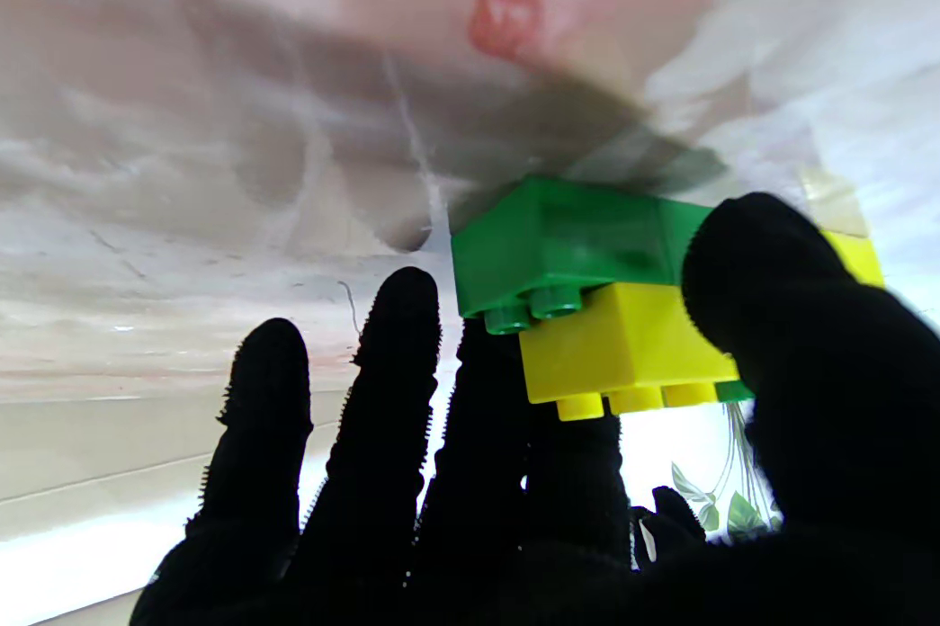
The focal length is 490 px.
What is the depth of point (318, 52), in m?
0.06
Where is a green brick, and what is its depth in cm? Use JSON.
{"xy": [568, 237], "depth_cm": 8.7}
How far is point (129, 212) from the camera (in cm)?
9.1
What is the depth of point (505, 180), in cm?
9.0
